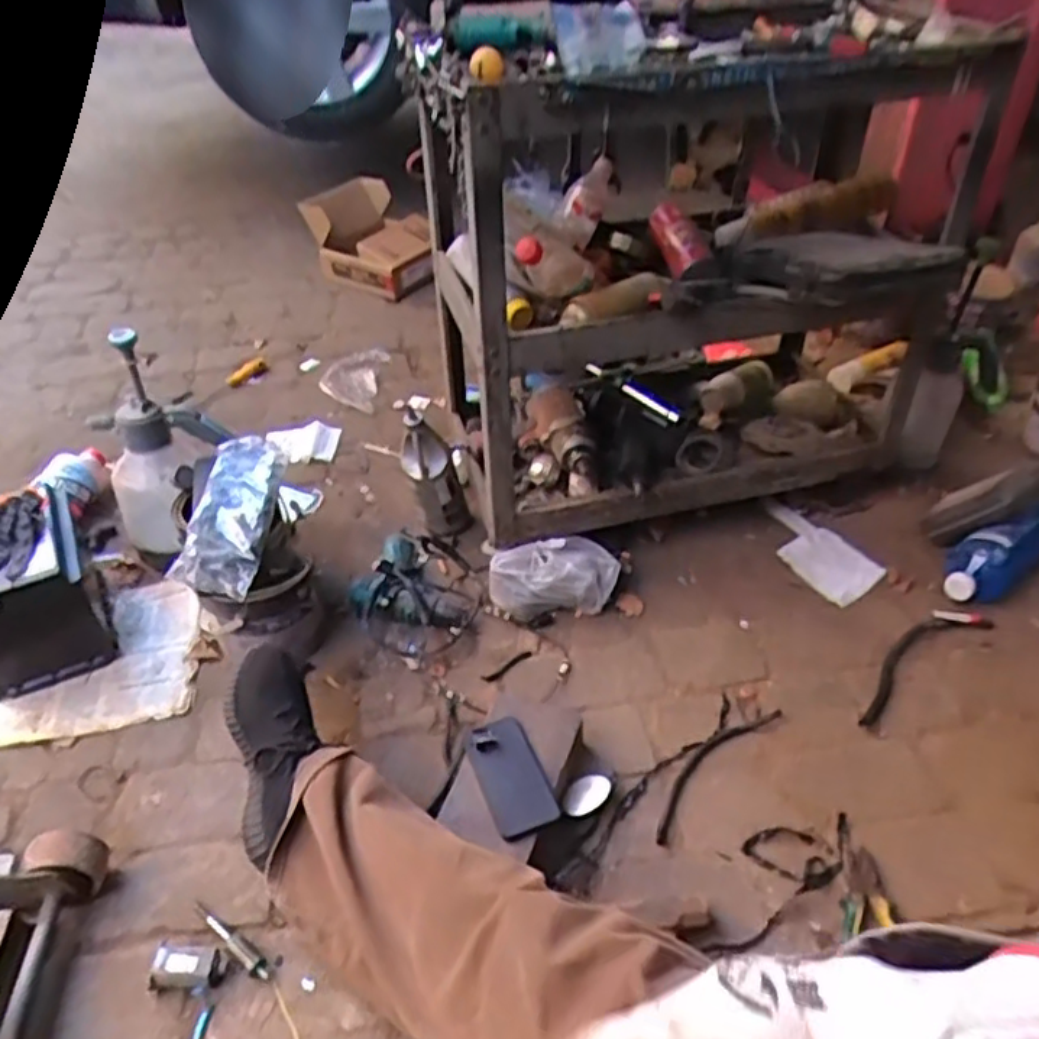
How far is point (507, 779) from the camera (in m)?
0.961
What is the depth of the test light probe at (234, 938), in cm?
88.6
